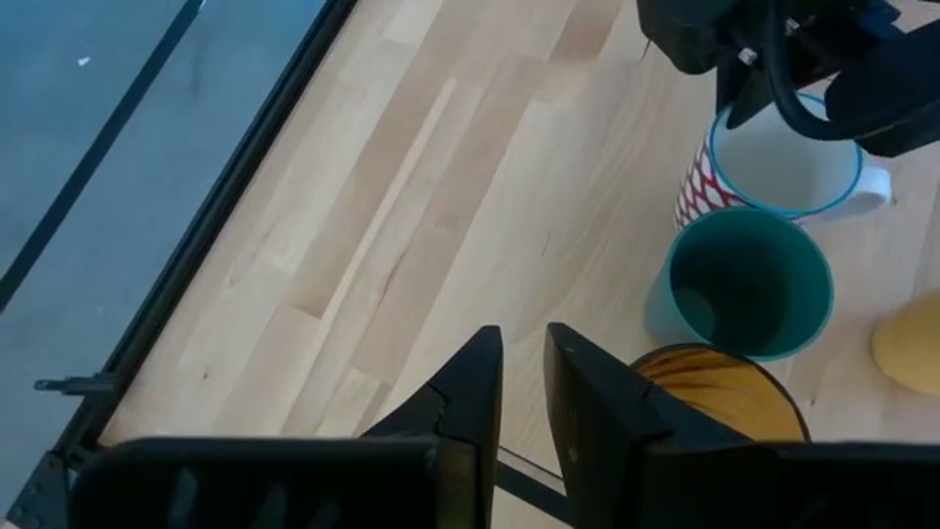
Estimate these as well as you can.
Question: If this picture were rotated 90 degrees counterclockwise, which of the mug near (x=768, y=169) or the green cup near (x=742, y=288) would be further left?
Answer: The mug.

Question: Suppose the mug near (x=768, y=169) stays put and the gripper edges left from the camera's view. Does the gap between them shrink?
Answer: No.

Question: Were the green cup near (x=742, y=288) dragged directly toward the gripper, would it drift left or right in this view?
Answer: Left.

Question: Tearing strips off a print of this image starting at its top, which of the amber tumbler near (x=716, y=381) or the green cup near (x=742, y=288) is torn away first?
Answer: The green cup.

